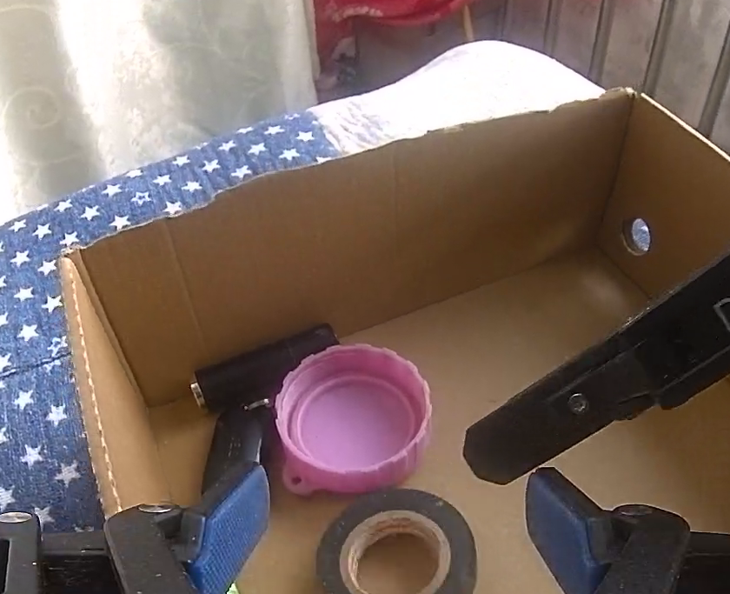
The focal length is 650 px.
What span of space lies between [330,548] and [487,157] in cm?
20.3

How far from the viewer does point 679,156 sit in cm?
31.1

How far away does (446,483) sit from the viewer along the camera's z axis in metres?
0.29

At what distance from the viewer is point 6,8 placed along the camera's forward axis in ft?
2.26

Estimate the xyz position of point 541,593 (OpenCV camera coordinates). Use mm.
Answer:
(74, 126, 251)

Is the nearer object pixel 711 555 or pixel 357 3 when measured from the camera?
pixel 711 555

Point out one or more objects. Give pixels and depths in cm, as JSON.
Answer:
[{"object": "open cardboard box", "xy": [82, 361], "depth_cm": 21.4}, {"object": "pink lid", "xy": [354, 417], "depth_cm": 31.2}, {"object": "black tape roll", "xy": [396, 561], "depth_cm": 26.3}]

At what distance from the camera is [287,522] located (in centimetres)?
28.0

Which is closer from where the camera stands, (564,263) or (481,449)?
(481,449)

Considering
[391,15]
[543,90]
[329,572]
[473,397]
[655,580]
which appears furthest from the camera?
[391,15]

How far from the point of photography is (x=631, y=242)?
371 mm

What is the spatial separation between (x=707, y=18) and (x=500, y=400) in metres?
1.06

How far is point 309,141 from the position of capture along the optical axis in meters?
0.51

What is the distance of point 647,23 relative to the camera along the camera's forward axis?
3.749 ft

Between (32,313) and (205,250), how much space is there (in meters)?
0.17

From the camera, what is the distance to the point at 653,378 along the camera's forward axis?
11.6 centimetres

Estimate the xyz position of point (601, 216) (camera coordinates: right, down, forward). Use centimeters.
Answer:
(14.7, -5.1, 38.8)

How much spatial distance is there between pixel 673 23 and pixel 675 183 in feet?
3.28
